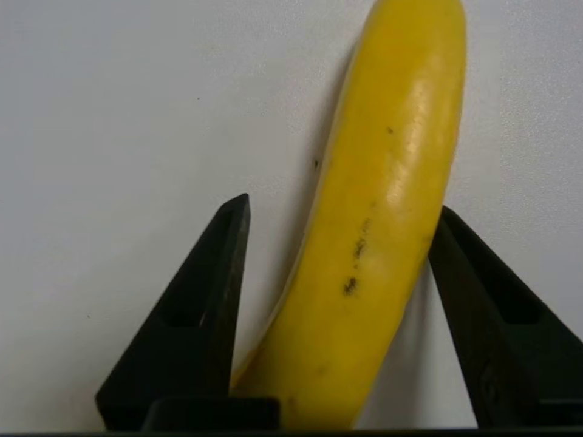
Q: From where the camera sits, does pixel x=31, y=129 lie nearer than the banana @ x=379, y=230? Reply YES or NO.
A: NO
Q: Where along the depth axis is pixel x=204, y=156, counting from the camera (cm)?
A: 13.3 cm
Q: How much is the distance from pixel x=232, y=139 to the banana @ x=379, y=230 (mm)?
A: 63 mm
